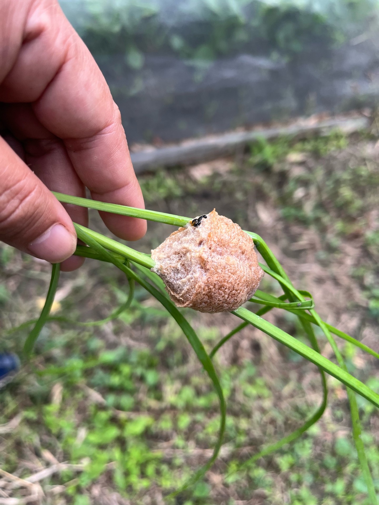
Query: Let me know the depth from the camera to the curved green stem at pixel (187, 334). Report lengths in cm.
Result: approximately 11.4 centimeters
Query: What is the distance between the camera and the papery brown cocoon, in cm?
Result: approximately 10.0 centimeters
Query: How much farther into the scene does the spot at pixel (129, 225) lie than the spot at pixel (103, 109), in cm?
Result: approximately 2.6 centimeters
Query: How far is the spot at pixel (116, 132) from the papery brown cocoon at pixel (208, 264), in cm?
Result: approximately 7.4 centimeters
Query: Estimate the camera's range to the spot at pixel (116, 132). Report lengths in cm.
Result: approximately 14.6 centimeters
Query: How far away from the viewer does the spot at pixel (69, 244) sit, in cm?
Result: approximately 11.1 centimeters
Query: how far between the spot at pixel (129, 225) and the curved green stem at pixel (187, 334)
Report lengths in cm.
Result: approximately 6.7 centimeters
